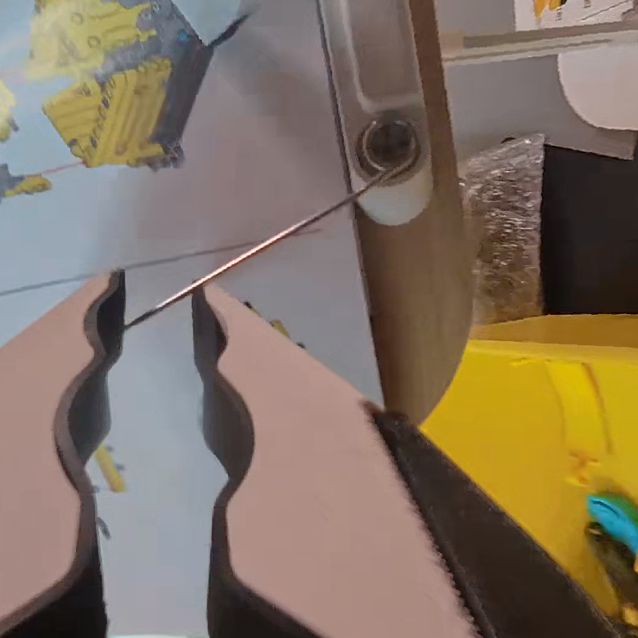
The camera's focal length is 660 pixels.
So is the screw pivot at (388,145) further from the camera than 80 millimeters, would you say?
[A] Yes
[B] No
A

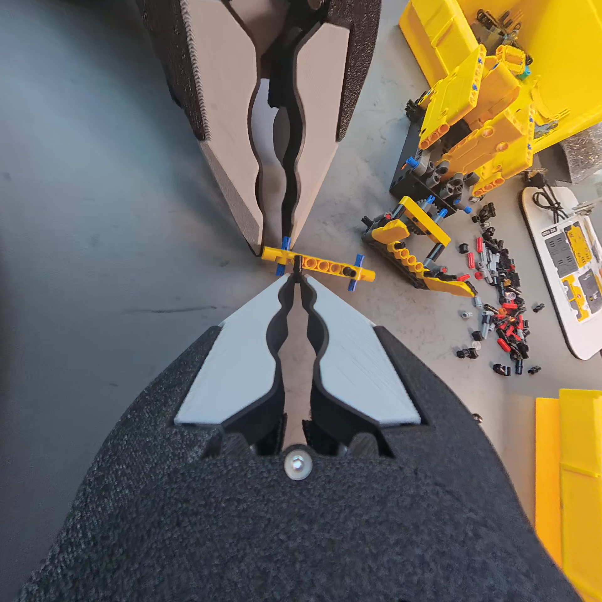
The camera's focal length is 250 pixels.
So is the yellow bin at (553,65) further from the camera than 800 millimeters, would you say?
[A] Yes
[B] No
B

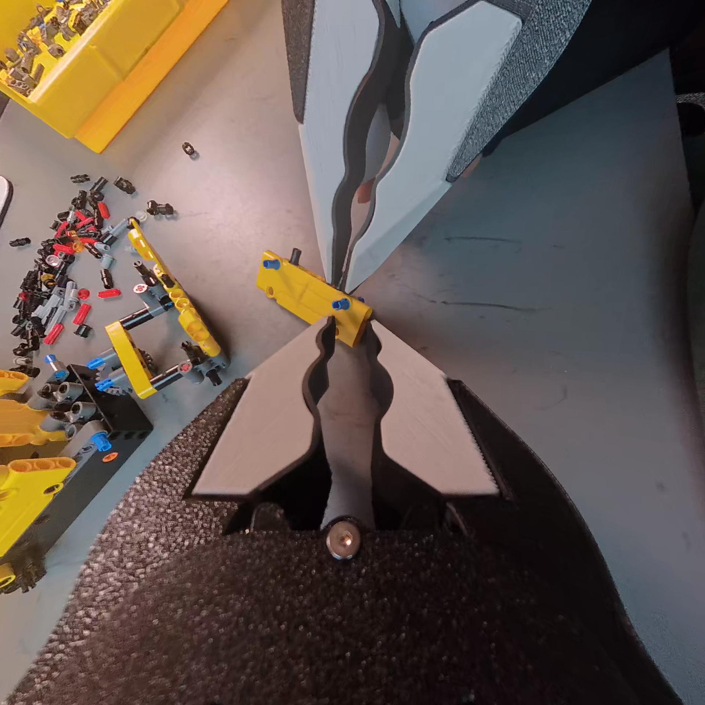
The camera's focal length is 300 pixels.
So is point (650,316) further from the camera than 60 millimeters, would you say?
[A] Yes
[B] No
A

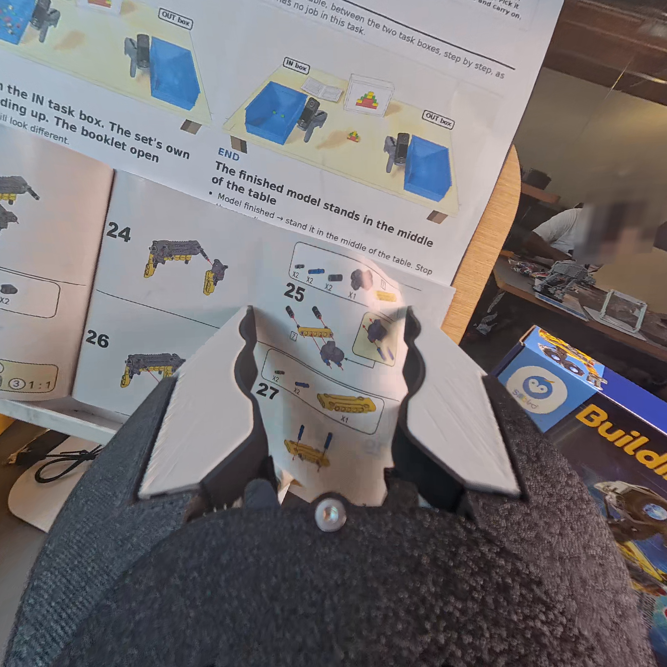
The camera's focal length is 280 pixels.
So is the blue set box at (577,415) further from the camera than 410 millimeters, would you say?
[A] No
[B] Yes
A

